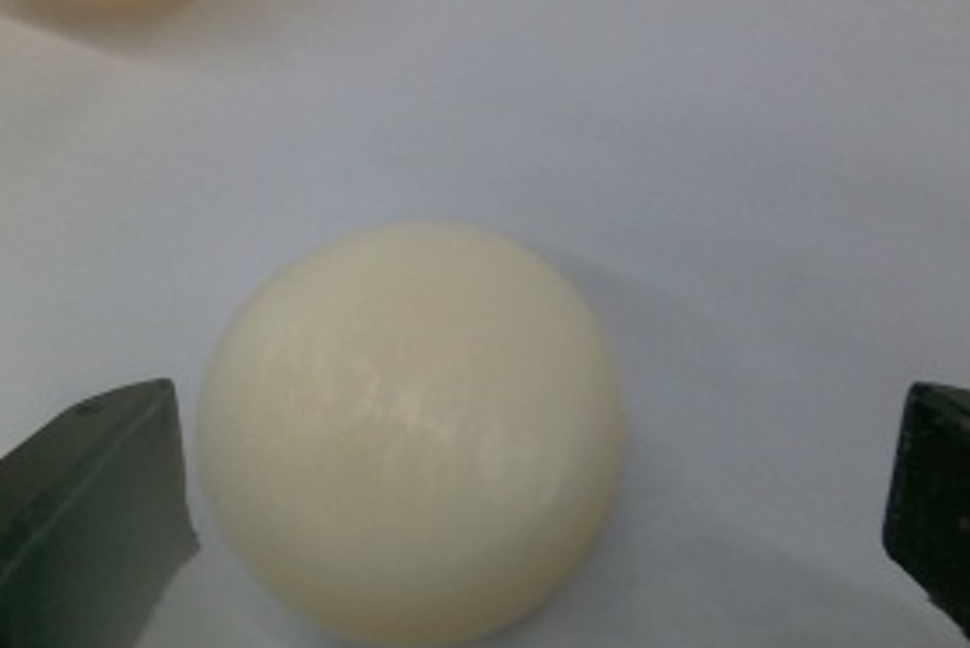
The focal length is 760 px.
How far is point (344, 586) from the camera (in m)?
0.105
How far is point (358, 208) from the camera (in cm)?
17.5
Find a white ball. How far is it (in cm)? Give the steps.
Location: (411, 404)
Edges: (411, 225), (411, 646)
Size in the image = 646 - 225 = 421 px
True size: about 6.5 cm
Distance = focal length * true size / size in the image = 760 * 6.5 / 421 = 11.7 cm
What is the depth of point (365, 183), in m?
0.178
